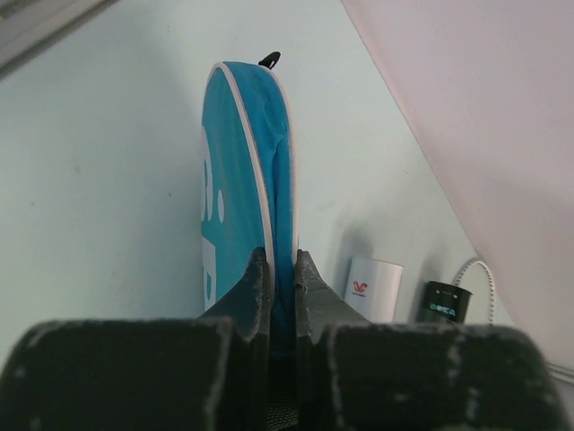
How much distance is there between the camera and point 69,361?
32 millimetres

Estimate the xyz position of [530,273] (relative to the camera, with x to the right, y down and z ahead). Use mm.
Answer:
(461, 105, 665)

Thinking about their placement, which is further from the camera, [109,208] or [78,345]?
[109,208]

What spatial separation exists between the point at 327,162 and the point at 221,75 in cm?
28.1

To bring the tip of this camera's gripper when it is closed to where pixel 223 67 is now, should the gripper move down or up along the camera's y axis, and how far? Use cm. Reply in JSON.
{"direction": "up", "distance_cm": 9.0}

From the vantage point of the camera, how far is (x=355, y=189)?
47.2 centimetres

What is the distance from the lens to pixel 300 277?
0.11 meters

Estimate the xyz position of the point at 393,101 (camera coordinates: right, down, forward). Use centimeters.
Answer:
(15.3, -17.2, 51.6)

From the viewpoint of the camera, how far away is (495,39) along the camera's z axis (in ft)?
1.27

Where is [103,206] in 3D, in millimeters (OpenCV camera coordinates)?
(-154, -10, 288)

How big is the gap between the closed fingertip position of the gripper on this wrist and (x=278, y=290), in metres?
0.05

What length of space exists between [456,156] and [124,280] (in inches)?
19.46

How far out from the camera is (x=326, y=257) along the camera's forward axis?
0.45 metres

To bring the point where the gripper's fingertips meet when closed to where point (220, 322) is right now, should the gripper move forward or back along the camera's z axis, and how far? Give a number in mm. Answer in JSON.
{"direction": "back", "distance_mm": 114}

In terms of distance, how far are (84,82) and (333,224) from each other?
30.2 cm

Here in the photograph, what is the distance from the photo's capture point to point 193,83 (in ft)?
1.08

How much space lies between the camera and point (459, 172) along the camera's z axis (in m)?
0.57

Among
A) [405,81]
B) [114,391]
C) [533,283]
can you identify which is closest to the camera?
[114,391]

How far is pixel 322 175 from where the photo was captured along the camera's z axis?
0.43 m

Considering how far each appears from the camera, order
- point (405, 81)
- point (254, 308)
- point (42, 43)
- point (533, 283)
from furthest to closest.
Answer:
point (533, 283), point (405, 81), point (42, 43), point (254, 308)

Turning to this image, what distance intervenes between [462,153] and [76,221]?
0.52m

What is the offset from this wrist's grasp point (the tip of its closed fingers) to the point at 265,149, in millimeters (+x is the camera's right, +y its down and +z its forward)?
(-8, -45, -9)

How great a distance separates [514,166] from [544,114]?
9.7 centimetres

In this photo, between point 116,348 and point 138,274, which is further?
point 138,274

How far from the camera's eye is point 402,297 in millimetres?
546

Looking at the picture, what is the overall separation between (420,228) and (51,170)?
0.50 m
